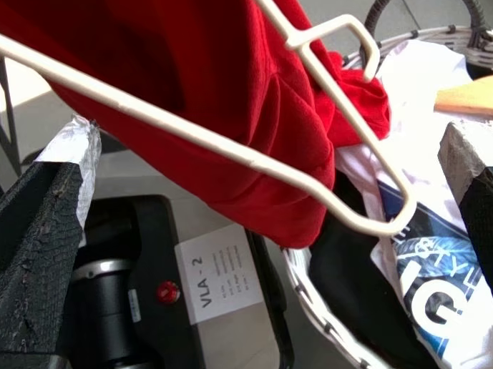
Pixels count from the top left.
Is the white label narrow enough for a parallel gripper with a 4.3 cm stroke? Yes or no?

No

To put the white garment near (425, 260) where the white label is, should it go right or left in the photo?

left

